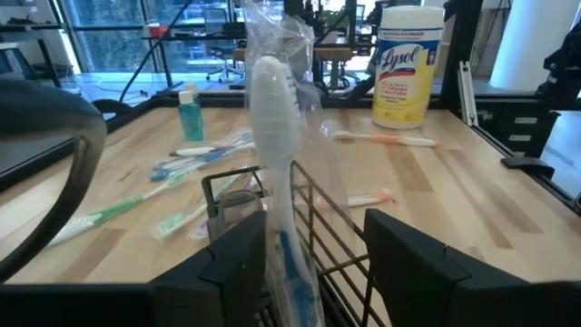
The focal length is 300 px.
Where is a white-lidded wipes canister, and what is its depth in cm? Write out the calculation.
Position in the image: (412, 23)
Edges: (377, 60), (433, 71)
Apparent size = √((433 − 377)² + (71 − 60)²) = 57 px
Real size ≈ 9.9 cm
Depth = focal length × real size / apparent size = 300 × 9.9 / 57 = 52.1 cm
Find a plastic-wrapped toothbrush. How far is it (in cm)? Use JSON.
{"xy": [82, 223], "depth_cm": 32.1}
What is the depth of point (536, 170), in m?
0.414
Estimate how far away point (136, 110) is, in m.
0.691
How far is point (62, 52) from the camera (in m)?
4.496
